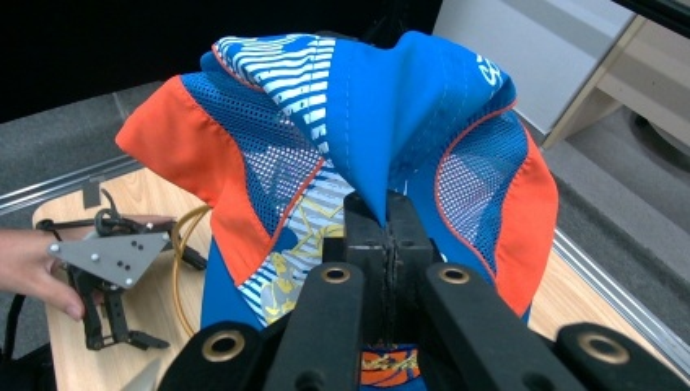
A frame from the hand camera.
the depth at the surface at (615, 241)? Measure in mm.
approx. 1251mm
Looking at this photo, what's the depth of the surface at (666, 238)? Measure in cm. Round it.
approx. 127cm
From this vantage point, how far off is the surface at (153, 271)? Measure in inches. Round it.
approx. 17in
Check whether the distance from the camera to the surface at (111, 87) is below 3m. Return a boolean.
true
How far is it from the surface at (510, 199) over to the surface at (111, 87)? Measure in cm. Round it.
approx. 163cm
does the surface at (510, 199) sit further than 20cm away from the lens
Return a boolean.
false
